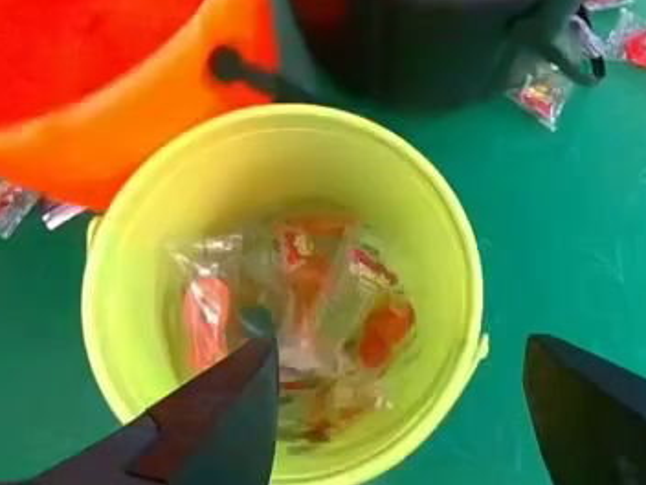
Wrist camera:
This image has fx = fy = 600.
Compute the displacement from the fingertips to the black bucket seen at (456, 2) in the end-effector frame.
Shift 1.1 inches right, 2.6 inches up and 5.7 inches forward.
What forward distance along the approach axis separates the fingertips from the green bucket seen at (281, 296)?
Something like 6.3 inches.
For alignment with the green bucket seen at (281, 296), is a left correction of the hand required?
Yes
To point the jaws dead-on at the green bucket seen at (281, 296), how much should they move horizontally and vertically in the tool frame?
The alignment correction needed for the green bucket seen at (281, 296) in gripper coordinates is 1.7 inches left and 2.3 inches down.
